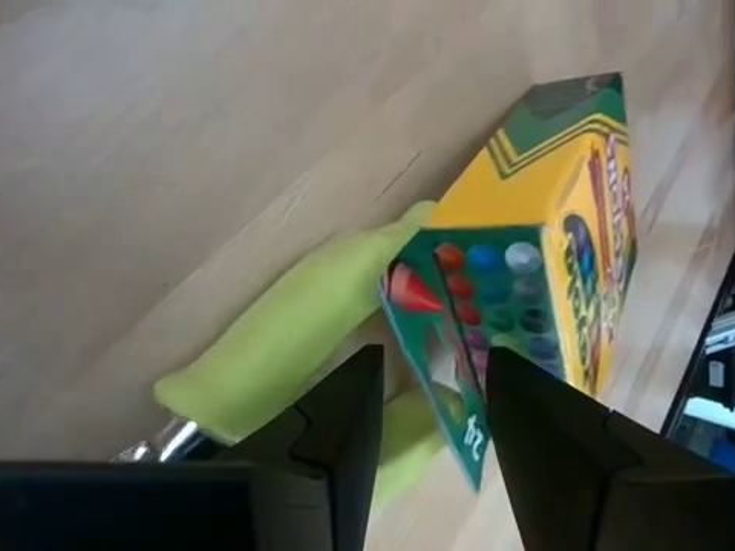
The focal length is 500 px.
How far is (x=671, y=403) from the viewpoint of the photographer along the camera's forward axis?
36.7cm

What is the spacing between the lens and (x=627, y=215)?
15.6cm

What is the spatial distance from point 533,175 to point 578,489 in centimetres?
7.1

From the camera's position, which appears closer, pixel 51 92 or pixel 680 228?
pixel 51 92

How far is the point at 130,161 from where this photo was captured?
0.09 metres

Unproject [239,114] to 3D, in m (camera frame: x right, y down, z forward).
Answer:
(-0.026, -0.032, 0.101)

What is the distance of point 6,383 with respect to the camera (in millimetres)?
81

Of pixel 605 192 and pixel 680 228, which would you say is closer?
pixel 605 192

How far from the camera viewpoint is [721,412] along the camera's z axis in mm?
593

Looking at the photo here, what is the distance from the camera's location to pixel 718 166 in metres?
0.36

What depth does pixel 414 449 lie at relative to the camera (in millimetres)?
121

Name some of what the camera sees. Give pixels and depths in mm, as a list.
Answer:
- lime-green handle (290,331): 99 mm

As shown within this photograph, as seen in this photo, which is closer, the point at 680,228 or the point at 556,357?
the point at 556,357

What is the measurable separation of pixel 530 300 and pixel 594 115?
0.06m

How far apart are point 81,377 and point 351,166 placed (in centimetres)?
7.3

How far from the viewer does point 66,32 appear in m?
0.08

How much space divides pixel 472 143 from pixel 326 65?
58mm

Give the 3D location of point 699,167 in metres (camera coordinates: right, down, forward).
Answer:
(0.224, -0.073, 0.324)
